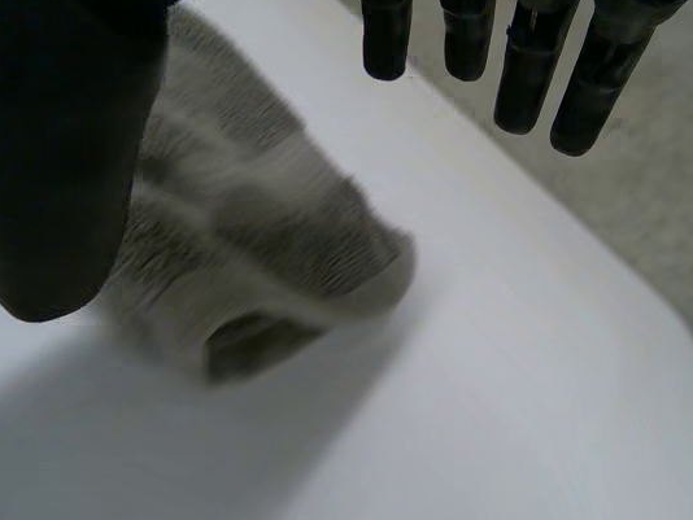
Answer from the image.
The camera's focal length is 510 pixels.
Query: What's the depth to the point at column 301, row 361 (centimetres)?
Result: Close to 21.5 centimetres.
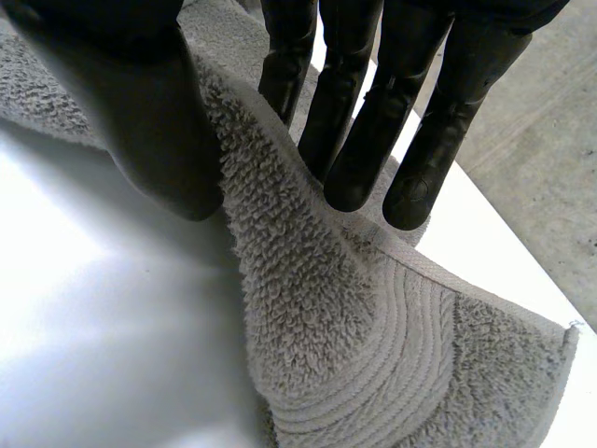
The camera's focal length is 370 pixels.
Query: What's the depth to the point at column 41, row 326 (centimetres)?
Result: Close to 14.1 centimetres.
